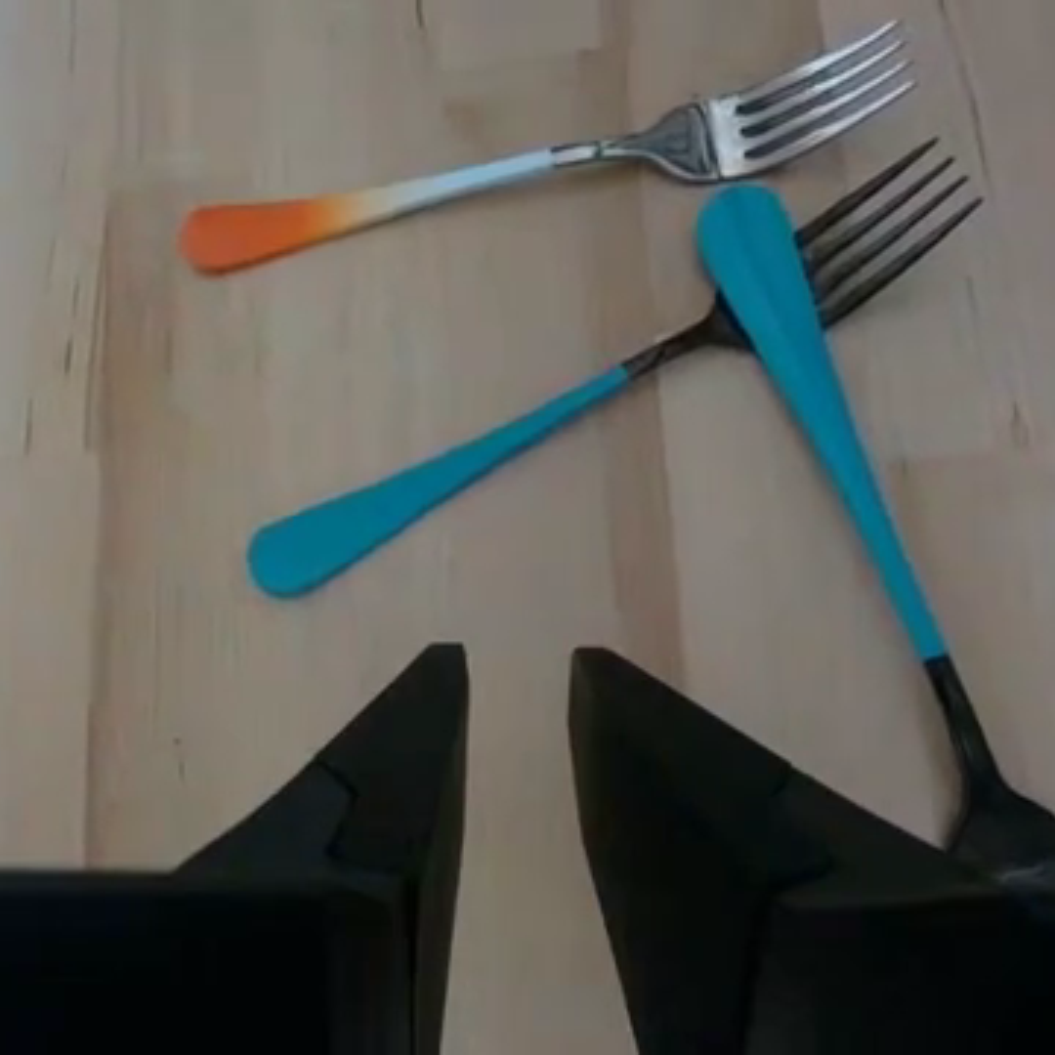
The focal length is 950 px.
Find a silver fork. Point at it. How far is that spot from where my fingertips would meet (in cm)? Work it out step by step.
Where the fingertips would meet: pixel (533, 704), depth ≈ 11.0 cm
Silver fork: pixel (737, 133), depth ≈ 22.2 cm
Forward = object depth − fingertip depth = 22.2 − 11.0 = 11.2 cm
Right of the fingertips ≈ 5.9 cm
Down from the fingertips ≈ -11.4 cm
Distance = √(forward² + right² + down²) = √(11.2² + 5.9² + (-11.4)²) = 17.0 cm
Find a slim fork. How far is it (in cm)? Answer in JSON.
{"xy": [860, 250], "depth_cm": 21.0}
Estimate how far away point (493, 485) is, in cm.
21.9
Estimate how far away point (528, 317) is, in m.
0.226
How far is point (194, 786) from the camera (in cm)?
21.8
